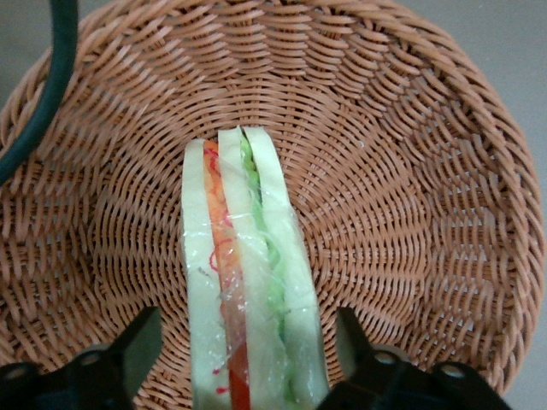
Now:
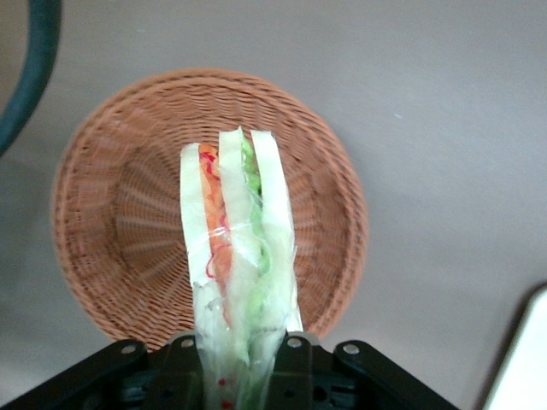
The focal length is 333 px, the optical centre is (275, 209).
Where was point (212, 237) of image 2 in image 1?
moved
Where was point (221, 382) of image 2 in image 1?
moved
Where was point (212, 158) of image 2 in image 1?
moved
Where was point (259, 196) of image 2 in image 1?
moved
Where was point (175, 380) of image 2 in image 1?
on the gripper
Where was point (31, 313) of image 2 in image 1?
out of view
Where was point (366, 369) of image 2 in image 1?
on the gripper
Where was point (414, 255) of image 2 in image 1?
[525, 374]
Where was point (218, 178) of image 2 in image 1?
moved
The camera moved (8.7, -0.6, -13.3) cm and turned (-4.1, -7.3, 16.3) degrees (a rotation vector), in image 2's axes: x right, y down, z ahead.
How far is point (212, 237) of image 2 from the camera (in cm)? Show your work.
Match in image 1: it moved, so can't triangulate
Estimated depth ≈ 13.3 cm
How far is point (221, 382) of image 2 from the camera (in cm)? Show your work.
Match in image 1: it moved, so can't triangulate
Estimated depth ≈ 10.4 cm
